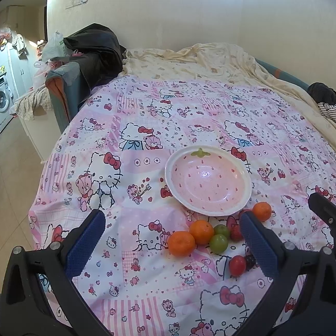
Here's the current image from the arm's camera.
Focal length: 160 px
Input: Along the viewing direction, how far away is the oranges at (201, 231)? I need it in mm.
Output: 241 millimeters
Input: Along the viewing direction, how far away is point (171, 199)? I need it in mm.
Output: 308 millimeters
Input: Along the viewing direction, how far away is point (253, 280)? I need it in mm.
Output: 186 millimeters
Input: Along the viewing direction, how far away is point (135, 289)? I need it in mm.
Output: 183 millimeters
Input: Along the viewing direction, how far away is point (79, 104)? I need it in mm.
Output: 499 millimeters
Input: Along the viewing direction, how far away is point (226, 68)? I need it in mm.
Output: 1114 millimeters
